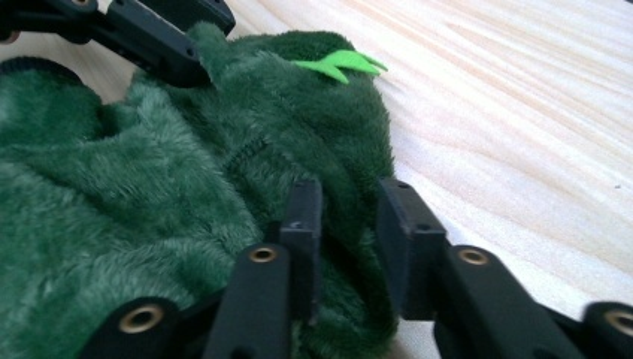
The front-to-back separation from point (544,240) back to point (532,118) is 0.02 meters.
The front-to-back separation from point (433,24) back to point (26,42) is 0.03 meters.
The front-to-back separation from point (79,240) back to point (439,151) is 0.06 meters.
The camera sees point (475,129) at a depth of 0.14 meters.
